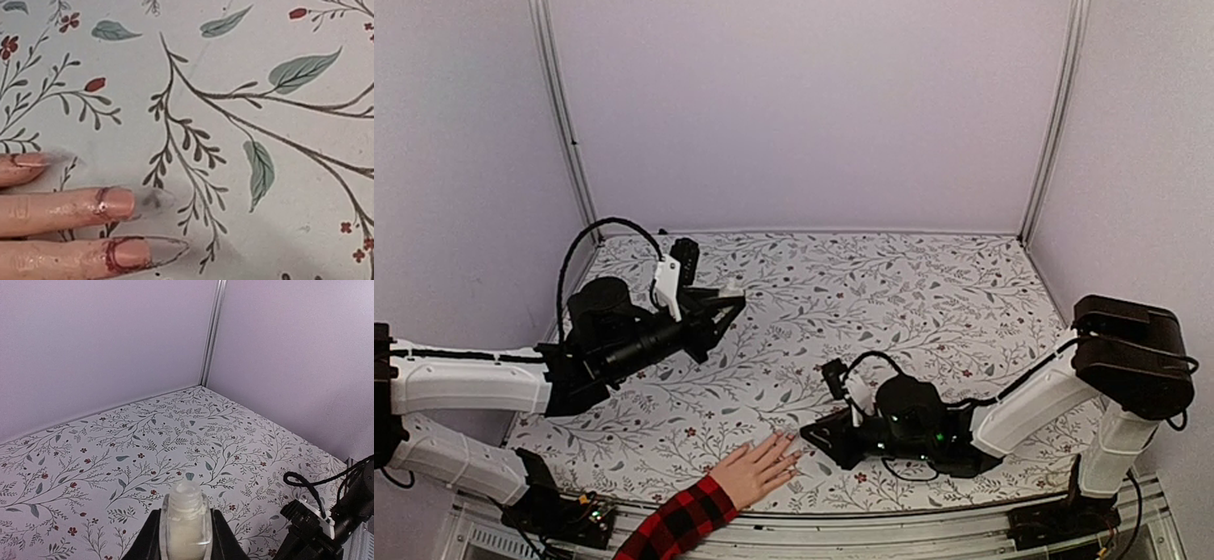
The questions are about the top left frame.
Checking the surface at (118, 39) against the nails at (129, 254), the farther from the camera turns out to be the surface at (118, 39).
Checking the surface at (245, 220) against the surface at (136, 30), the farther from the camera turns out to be the surface at (136, 30).
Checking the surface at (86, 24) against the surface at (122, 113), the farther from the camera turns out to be the surface at (86, 24).
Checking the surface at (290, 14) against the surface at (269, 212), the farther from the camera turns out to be the surface at (290, 14).
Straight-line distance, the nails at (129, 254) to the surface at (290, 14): 4.8 inches.
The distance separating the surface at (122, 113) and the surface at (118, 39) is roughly 1.8 inches.
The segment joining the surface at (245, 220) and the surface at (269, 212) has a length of 0.3 inches.
